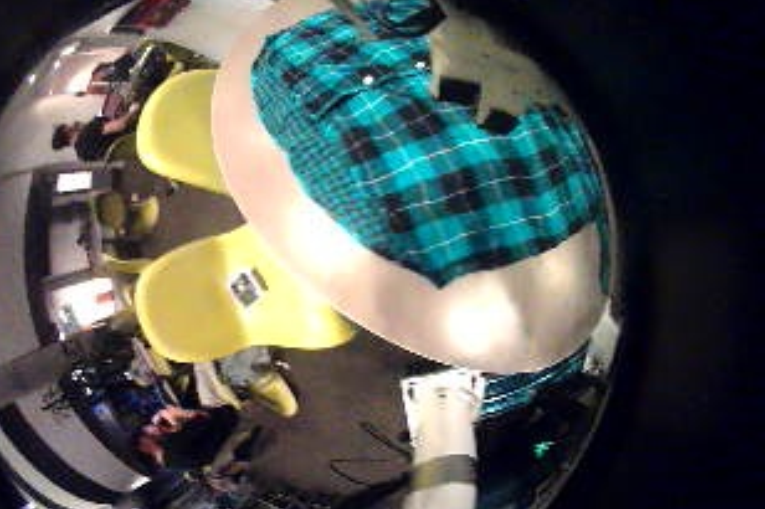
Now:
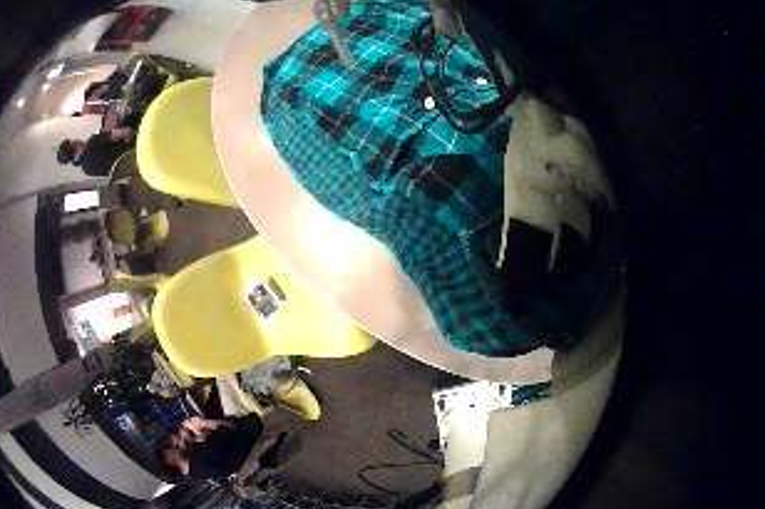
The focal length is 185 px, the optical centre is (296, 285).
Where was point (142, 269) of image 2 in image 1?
[129, 254]
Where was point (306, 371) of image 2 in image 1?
[285, 366]
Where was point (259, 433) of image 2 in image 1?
[234, 425]
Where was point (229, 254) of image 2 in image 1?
[216, 241]
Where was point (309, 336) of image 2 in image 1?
[288, 327]
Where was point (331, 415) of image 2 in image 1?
[308, 411]
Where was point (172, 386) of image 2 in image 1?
[150, 373]
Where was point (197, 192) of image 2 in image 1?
[190, 175]
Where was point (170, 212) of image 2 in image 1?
[161, 198]
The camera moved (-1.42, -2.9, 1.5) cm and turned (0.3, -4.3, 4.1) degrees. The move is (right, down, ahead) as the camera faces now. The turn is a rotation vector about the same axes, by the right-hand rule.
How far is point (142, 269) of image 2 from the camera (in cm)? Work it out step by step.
In image 1: (129, 254)
Lens distortion: too large to triangulate
Depth by eye ≈ 262.6 cm
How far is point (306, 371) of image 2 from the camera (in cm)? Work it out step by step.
In image 1: (285, 366)
Lens distortion: small
Corrected for the turn = (285, 366) rotated by (-0.3, 4.3, -4.1) degrees = (305, 367)
Disparity in y = 367 − 371 = -4 px, too small to triangulate
Depth by eye ≈ 135.0 cm
